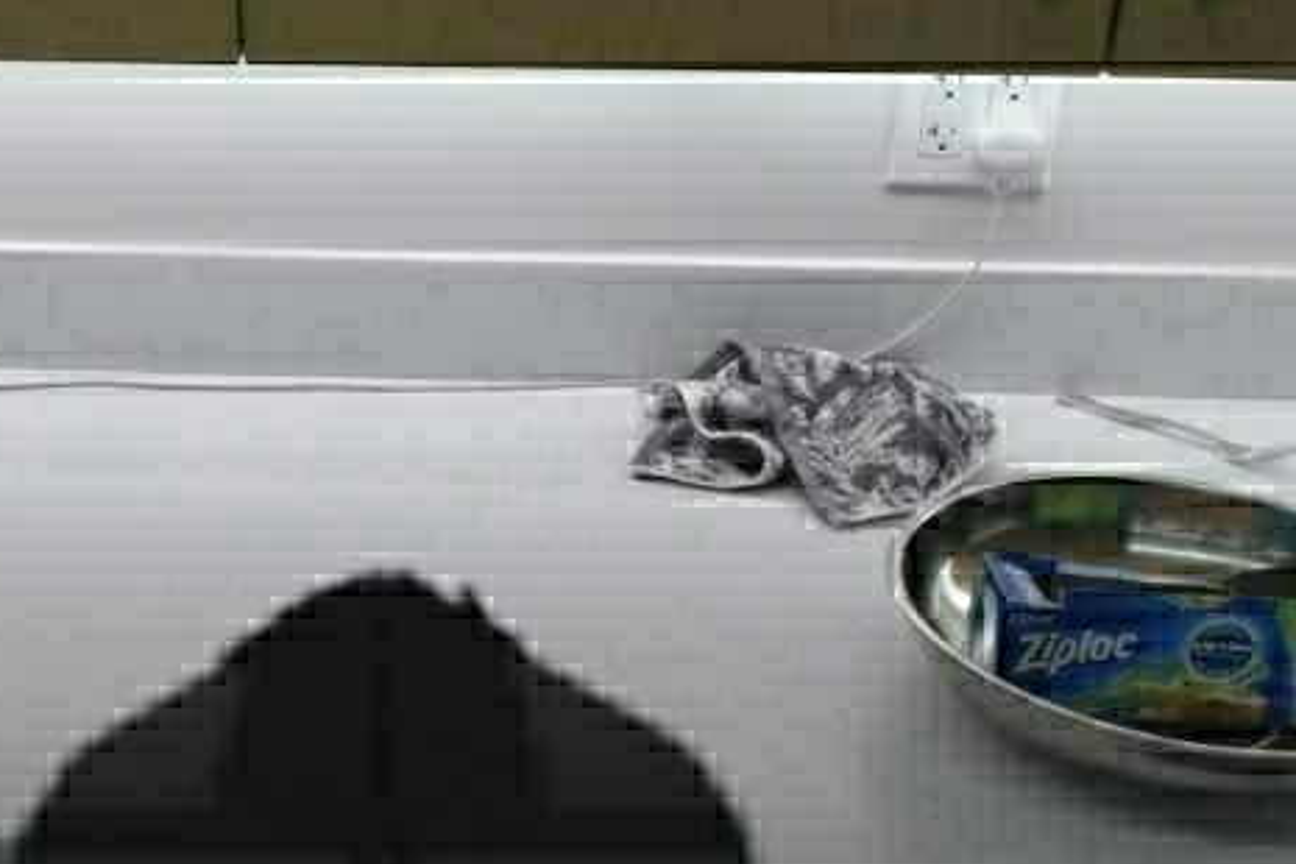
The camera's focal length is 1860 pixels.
| the patterned cloth length estimate | 8.0 in |
| lens-to-patterned cloth distance | 44.9 in |
